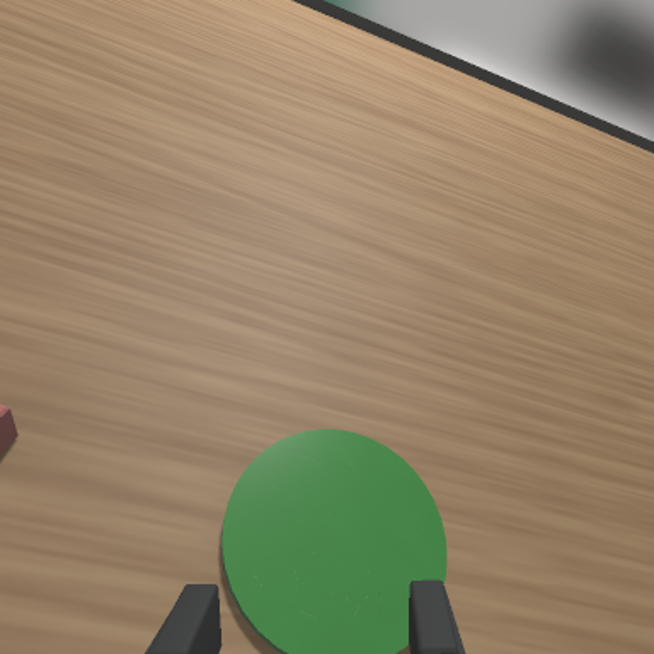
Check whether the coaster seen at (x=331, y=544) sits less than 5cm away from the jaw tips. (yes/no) No
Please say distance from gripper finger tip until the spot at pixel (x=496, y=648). 13.7cm
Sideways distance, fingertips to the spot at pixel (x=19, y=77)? Left: 23.2cm
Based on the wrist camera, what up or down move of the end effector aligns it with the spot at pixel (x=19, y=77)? Up: 18.8cm
